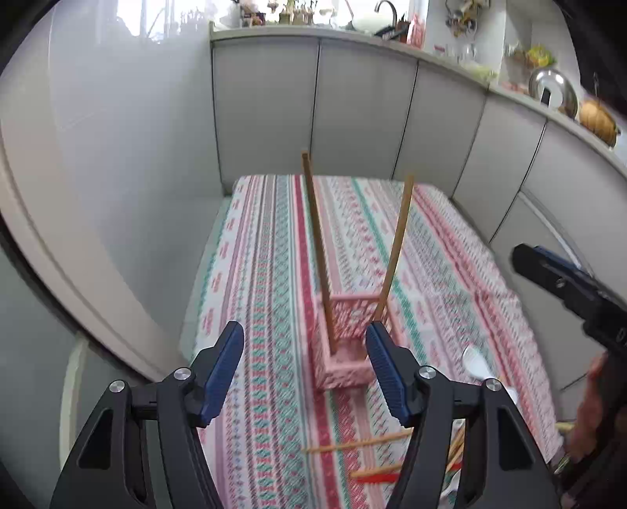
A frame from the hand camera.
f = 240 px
the depth at the surface at (242, 267)?
15.0 inches
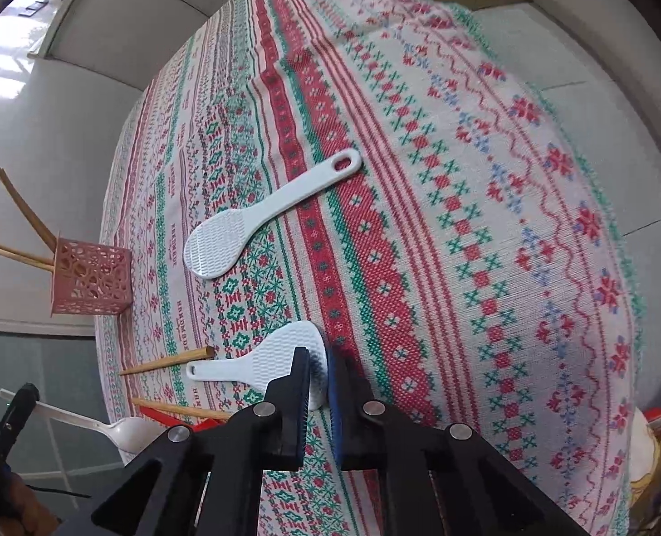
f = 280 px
the depth at the surface at (316, 77)?
6.2 inches
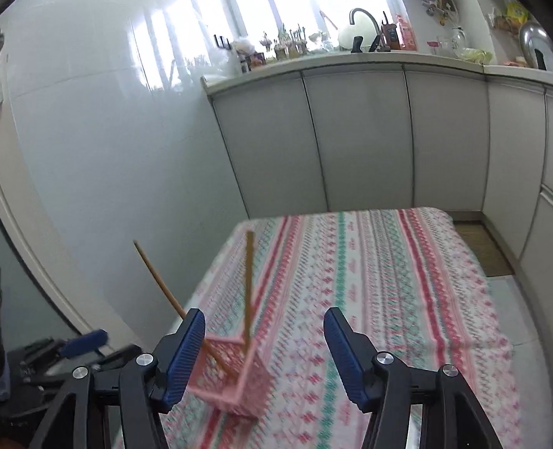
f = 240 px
the depth at the surface at (293, 91)?
32.9 inches
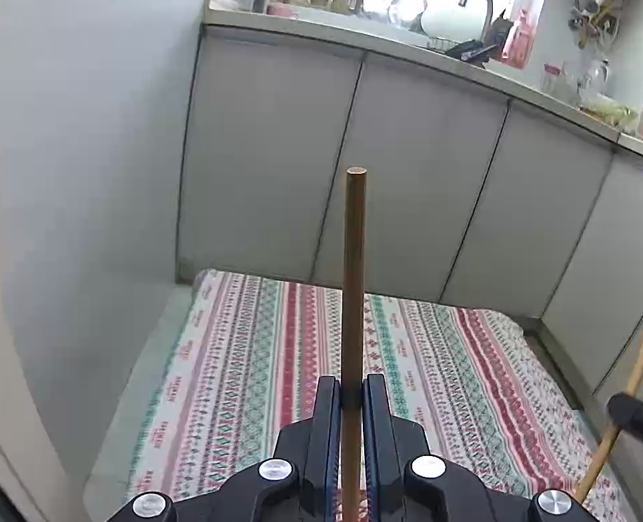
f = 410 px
the depth at the surface at (384, 510)?
2.7 inches
